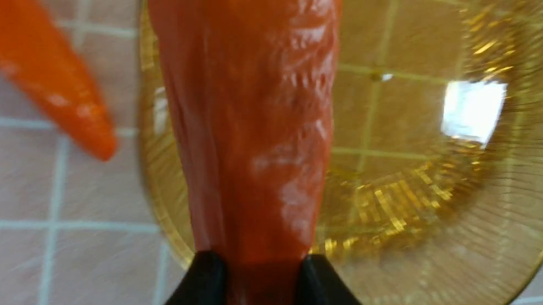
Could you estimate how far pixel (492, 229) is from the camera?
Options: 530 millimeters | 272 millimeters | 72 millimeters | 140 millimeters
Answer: 272 millimeters
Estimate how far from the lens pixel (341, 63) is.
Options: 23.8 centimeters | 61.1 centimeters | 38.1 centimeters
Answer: 23.8 centimeters
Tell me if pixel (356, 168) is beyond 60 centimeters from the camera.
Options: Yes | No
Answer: No
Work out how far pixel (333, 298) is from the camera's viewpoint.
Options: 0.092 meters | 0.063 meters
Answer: 0.092 meters
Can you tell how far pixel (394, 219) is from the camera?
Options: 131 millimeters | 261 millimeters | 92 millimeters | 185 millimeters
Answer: 261 millimeters
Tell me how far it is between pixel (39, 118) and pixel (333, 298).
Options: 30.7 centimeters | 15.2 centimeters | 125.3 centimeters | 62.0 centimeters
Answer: 15.2 centimeters
